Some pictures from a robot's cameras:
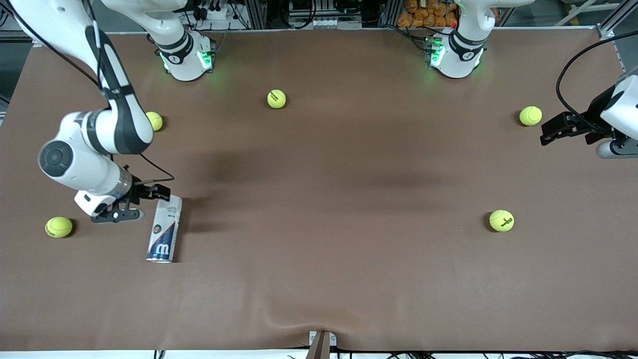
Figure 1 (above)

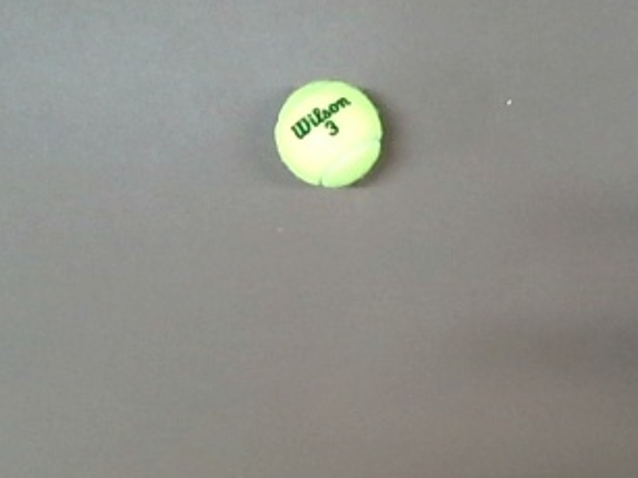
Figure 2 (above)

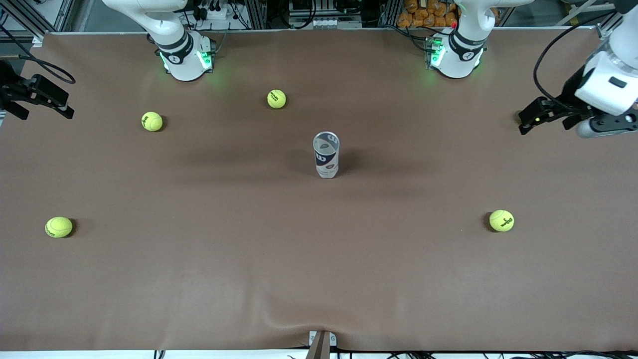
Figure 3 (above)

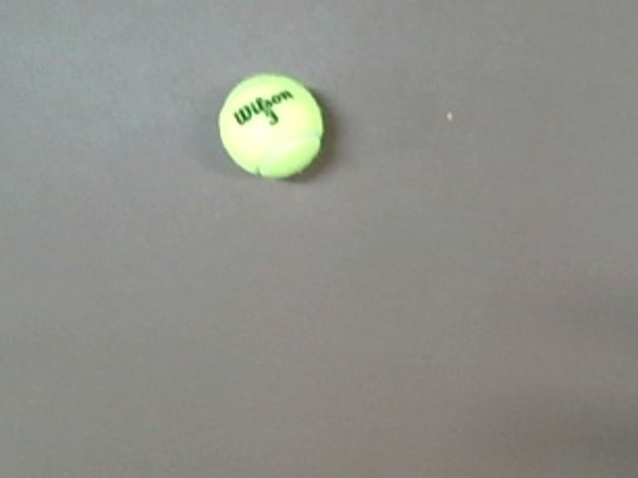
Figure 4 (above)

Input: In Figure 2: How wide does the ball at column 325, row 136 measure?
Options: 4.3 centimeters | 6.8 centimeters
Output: 6.8 centimeters
